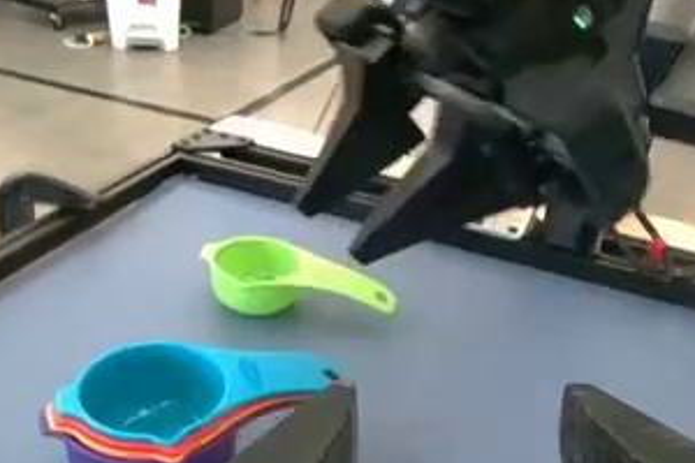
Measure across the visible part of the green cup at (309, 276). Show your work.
Actual size ≈ 11.1 cm
Edge pixels: (209, 276), (369, 276)
Size in pixels = 369 - 209 = 160 px
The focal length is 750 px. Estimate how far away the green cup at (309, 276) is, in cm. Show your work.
Distance from the camera = focal length · actual size / size in pixels = 750 · 11.1 / 160 = 52.0 cm
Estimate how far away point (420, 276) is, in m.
0.60
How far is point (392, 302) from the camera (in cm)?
52.8
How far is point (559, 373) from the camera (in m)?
0.51
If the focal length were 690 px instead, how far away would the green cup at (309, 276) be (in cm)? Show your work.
Distance from the camera = focal length · actual size / size in pixels = 690 · 11.1 / 160 = 47.9 cm
